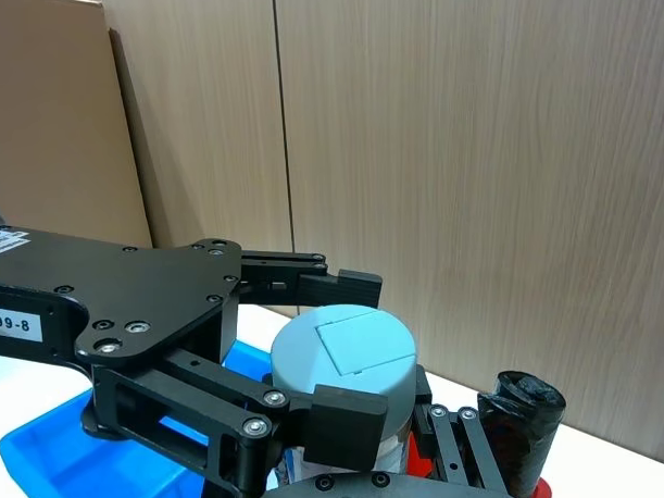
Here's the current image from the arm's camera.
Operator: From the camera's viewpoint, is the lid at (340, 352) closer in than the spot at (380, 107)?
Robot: Yes.
